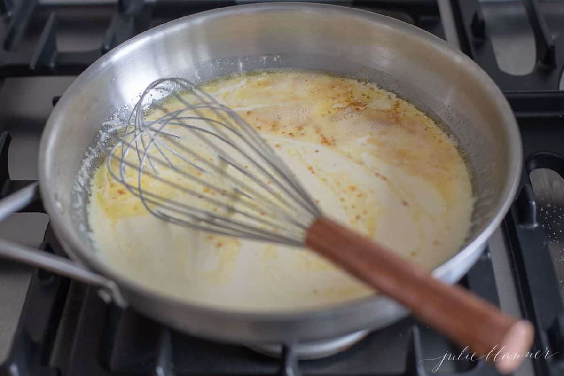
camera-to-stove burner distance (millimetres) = 488
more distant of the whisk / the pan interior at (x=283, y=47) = pan interior
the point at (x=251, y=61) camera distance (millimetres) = 635
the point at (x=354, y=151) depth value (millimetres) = 584
